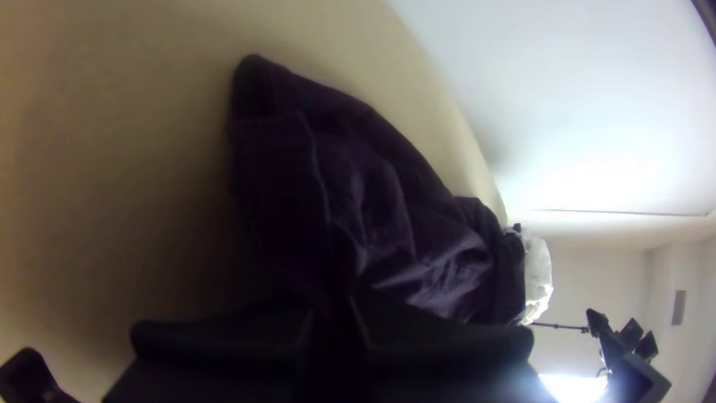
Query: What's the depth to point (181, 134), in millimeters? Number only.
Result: 103
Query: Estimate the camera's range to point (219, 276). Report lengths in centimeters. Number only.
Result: 11.7
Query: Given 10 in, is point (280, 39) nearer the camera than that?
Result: Yes
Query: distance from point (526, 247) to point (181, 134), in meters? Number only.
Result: 0.848
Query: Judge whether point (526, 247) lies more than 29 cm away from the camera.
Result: Yes
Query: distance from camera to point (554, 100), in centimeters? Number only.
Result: 45.7
